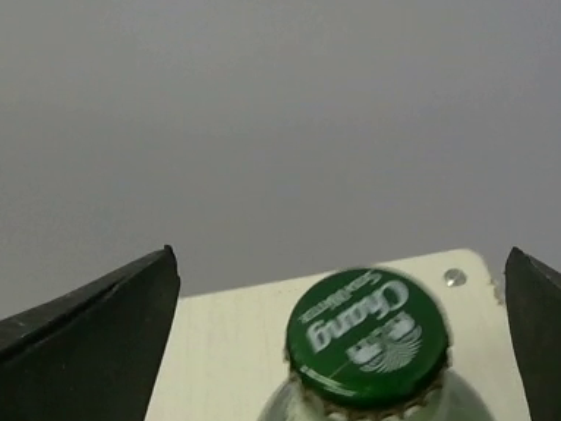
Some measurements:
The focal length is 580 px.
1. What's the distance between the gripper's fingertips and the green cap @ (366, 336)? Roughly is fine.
6 centimetres
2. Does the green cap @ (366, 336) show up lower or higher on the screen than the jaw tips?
lower
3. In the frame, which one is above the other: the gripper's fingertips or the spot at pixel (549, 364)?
the gripper's fingertips
